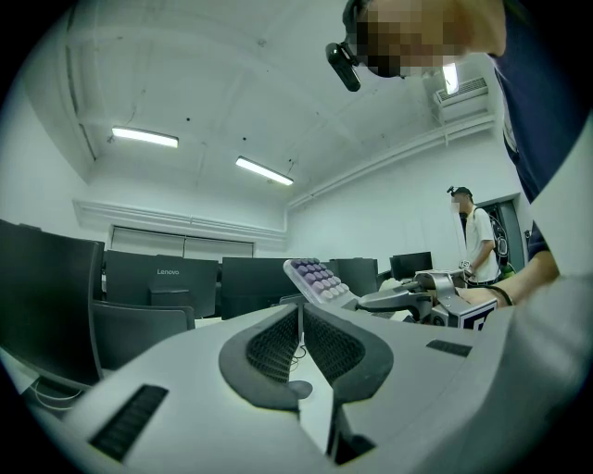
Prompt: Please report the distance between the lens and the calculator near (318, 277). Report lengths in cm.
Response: 22 cm

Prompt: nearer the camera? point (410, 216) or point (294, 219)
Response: point (410, 216)

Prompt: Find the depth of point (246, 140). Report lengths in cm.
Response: 222 cm

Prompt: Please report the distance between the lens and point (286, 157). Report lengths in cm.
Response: 273 cm

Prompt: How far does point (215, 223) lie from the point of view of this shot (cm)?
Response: 267 cm

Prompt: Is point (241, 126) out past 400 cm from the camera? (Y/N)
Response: N

